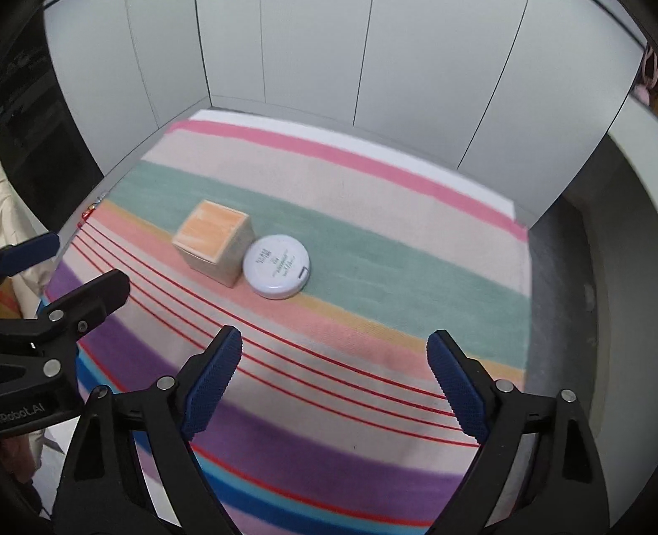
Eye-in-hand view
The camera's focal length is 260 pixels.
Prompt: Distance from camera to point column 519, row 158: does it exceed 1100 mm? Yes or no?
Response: no

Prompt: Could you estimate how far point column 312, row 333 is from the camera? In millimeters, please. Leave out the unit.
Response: 202

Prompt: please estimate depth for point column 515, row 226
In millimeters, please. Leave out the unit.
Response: 277

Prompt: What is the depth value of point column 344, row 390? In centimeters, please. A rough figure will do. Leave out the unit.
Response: 18

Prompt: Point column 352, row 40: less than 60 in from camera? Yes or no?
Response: yes

